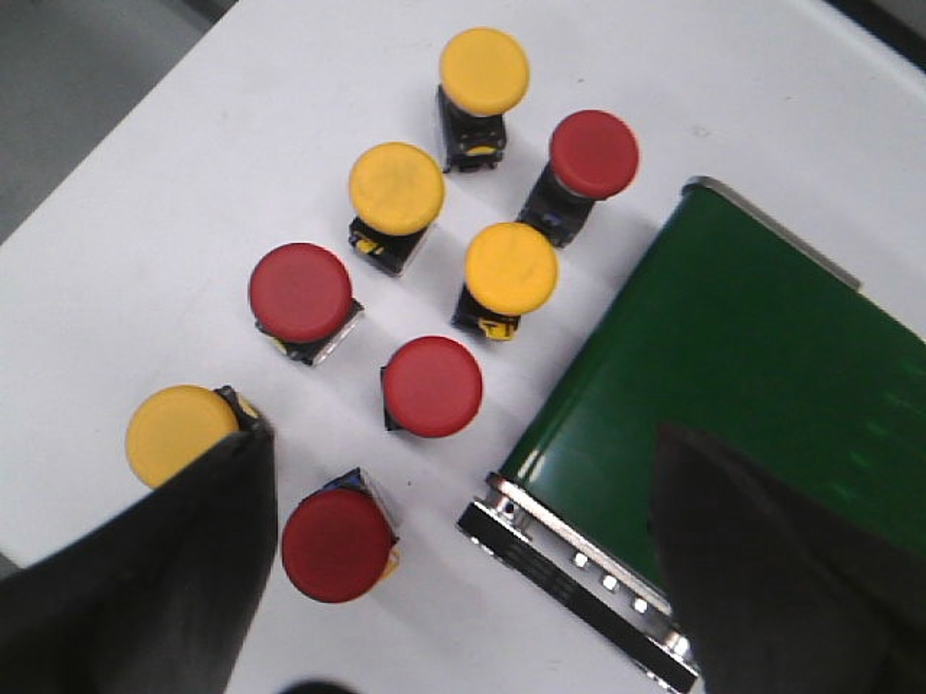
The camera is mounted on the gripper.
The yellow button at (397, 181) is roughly 3.7 centimetres across.
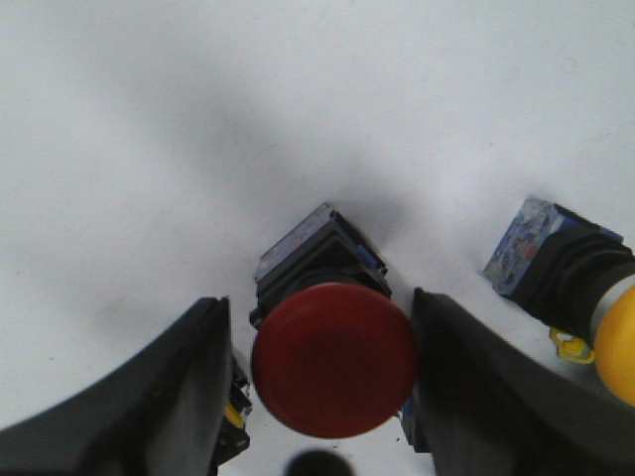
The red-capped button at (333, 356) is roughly 3.7 centimetres across.
